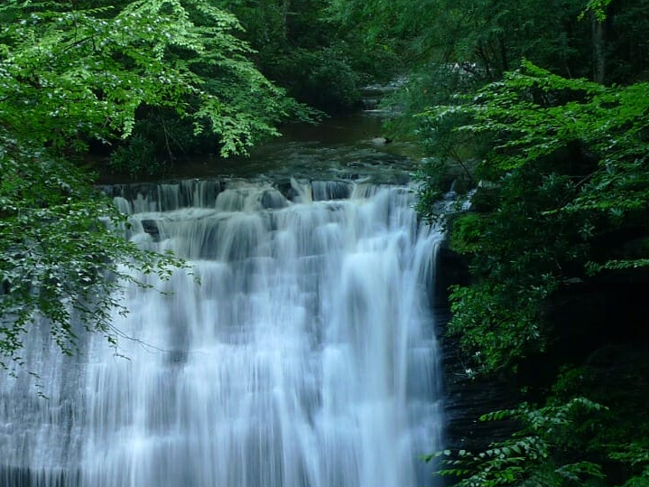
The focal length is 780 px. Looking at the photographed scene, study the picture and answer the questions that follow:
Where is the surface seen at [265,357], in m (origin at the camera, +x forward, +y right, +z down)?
(11.63, -0.89, 1.72)

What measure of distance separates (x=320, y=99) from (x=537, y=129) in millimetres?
13626

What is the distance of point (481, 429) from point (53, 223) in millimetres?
7677

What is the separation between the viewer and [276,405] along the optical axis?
11.2 meters

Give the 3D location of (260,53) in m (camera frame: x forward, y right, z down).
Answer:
(18.98, -1.56, -4.52)

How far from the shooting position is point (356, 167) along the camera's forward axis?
49.4 ft

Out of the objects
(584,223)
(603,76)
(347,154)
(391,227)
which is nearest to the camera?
(584,223)

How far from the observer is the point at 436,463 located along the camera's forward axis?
10.7m

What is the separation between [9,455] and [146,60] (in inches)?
294

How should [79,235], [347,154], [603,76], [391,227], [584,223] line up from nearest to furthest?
[79,235] < [584,223] < [603,76] < [391,227] < [347,154]

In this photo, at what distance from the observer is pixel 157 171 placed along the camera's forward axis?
15.9m

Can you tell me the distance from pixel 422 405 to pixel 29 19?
24.5ft

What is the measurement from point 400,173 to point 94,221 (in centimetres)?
989

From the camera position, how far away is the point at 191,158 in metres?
16.9

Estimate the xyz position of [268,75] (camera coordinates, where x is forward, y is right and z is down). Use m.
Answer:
(19.26, -1.38, -4.07)

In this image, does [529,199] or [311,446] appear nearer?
[529,199]

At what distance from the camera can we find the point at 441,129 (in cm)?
1038

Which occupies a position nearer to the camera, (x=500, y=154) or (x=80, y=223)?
(x=80, y=223)

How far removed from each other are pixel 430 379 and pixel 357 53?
12075 mm

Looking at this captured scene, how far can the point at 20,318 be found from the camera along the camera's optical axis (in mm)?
4330

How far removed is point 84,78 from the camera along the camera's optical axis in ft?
17.7

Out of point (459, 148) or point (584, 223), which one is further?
point (459, 148)

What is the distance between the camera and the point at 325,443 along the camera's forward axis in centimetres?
1098
